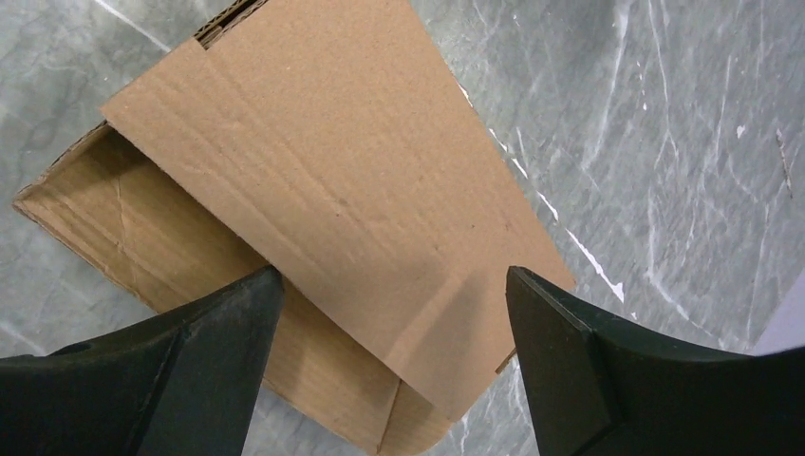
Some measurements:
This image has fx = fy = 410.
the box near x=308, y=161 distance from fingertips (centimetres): 5.1
